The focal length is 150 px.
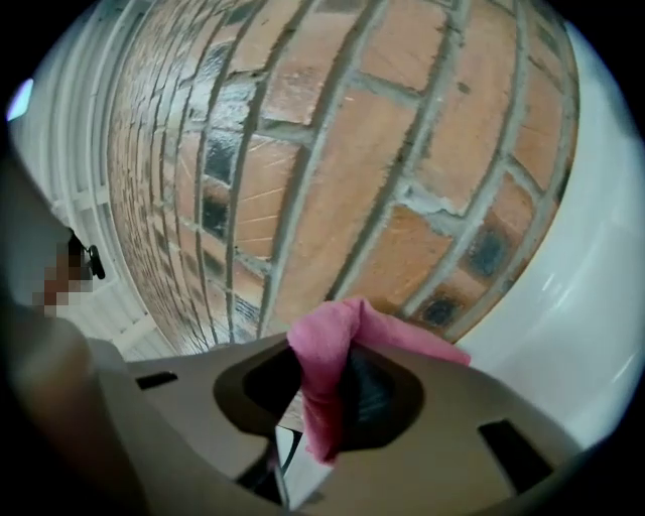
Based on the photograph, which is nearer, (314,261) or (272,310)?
(314,261)

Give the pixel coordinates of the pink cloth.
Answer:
(328, 368)

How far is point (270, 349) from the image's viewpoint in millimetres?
73

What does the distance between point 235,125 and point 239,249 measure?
0.122 m

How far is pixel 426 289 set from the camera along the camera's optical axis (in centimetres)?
11.0

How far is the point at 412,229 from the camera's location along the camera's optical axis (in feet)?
0.318

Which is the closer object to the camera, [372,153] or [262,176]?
[372,153]

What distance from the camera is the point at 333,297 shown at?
0.141 m

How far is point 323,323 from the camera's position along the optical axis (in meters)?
0.085

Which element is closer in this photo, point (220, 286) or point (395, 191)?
point (395, 191)

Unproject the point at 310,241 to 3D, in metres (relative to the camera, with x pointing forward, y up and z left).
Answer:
(0.124, 0.012, 0.009)

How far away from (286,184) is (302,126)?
45 mm

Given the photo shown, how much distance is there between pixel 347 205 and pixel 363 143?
4.3 centimetres

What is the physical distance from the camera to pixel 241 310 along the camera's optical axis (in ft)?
0.665

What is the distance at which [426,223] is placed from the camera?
0.092 metres

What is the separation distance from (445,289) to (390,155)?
11.2 centimetres

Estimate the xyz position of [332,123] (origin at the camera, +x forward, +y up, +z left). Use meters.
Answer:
(0.084, 0.090, -0.007)

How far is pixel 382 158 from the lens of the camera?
0.085 meters
